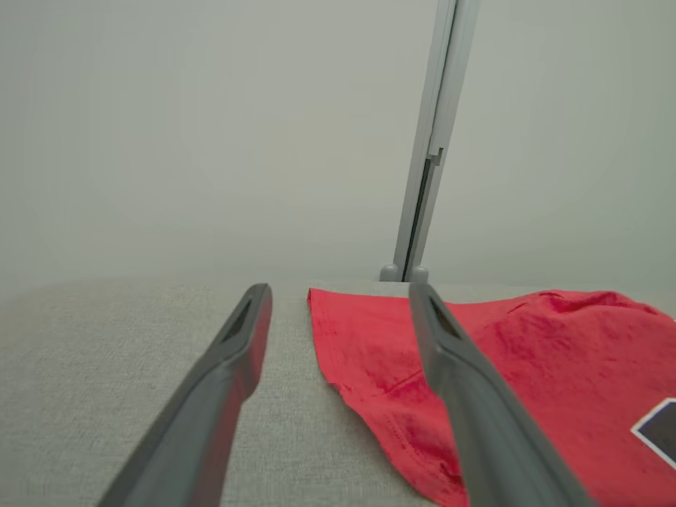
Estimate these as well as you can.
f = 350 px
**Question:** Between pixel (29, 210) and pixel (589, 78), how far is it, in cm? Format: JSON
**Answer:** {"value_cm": 109.9}

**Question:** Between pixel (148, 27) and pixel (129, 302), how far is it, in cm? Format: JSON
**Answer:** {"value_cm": 46.5}

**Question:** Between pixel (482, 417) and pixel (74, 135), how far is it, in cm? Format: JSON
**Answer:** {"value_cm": 78.1}

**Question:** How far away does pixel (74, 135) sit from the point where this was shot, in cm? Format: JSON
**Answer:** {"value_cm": 62.1}

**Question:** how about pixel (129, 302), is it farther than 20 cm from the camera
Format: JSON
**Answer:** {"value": true}

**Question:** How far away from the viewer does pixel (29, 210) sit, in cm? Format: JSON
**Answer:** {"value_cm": 66.8}

